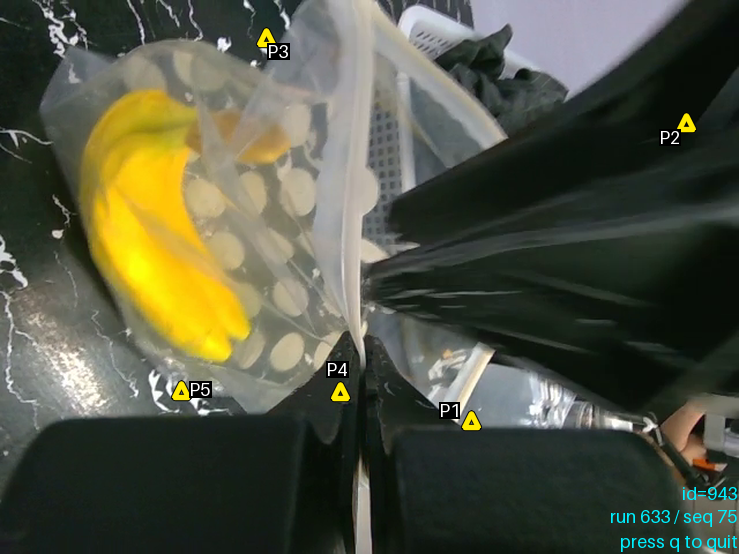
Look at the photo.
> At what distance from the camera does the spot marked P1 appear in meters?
Approx. 0.724 m
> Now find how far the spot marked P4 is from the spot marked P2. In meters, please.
Approx. 0.114 m
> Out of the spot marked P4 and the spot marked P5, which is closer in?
The spot marked P4
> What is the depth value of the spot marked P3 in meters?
Approx. 0.385 m
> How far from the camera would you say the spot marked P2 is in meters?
Approx. 0.118 m
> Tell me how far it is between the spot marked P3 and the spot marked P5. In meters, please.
Approx. 0.302 m
